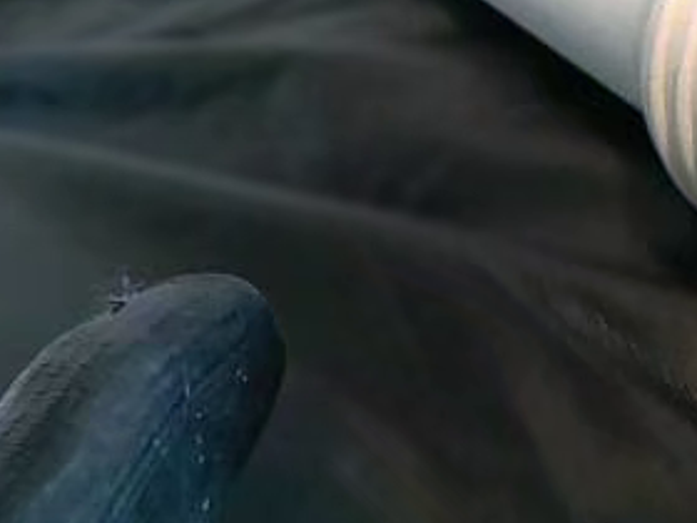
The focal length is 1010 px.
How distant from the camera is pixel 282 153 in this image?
184 millimetres

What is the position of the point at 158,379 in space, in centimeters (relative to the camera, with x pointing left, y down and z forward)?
(1.4, 0.9, 7.7)

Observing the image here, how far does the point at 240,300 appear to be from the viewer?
0.310 feet

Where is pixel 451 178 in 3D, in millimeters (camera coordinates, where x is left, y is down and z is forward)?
(-16, -13, 154)

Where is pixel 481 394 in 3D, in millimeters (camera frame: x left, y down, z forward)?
(-16, 16, 119)

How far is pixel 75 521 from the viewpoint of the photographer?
0.067 metres

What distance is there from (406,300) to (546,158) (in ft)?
0.104

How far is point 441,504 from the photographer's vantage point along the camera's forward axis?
0.110 m

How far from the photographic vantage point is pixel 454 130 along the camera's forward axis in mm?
164

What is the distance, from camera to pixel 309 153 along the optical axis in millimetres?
180

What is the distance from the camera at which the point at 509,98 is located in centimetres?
16.6

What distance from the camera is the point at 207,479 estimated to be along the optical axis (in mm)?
83

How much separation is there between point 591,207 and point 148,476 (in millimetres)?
82

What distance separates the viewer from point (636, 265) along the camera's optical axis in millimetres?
124
